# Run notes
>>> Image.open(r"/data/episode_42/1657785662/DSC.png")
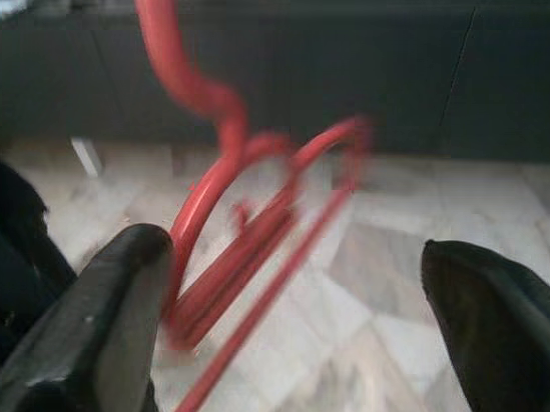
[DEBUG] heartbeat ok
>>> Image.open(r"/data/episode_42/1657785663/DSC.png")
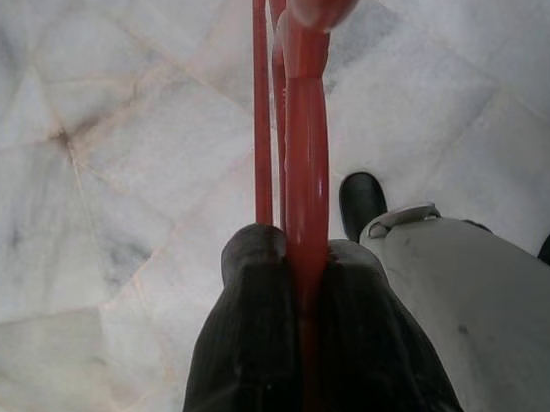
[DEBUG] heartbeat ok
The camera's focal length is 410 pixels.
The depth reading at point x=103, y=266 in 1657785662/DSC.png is 7cm.
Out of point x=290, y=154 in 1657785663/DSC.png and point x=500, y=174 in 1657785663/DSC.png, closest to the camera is point x=290, y=154 in 1657785663/DSC.png.
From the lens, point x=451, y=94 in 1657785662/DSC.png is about 86cm away.
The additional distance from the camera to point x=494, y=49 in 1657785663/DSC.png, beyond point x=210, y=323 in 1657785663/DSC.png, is 56cm.
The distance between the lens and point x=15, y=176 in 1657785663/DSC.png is 76cm.
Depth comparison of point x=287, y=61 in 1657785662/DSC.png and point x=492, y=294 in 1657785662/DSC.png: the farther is point x=287, y=61 in 1657785662/DSC.png.
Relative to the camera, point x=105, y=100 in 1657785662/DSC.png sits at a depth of 100cm.
